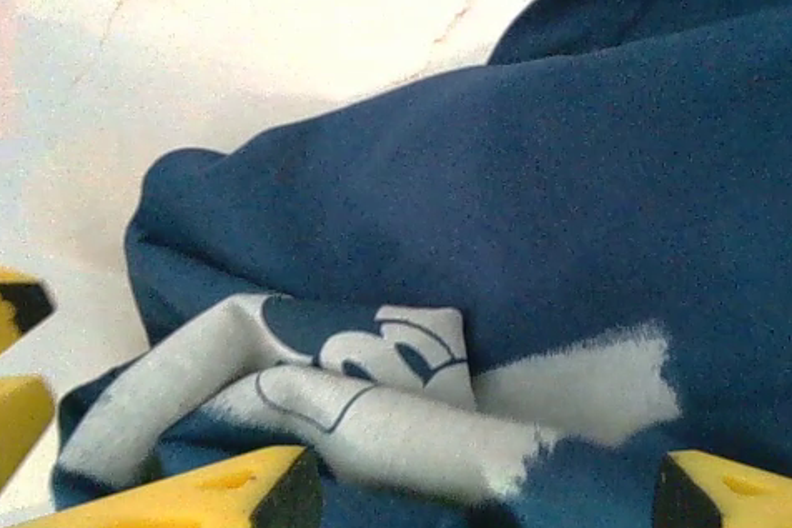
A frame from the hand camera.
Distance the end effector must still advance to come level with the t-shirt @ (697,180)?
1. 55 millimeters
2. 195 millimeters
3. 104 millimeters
1
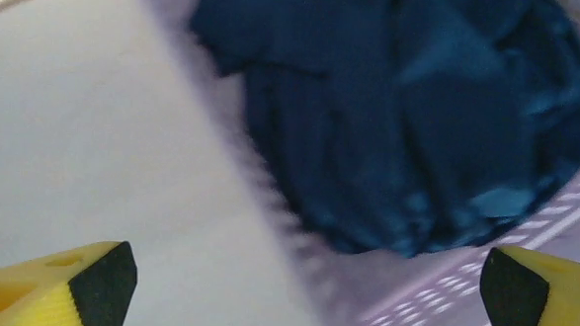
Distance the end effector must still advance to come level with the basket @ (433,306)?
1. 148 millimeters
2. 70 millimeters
2
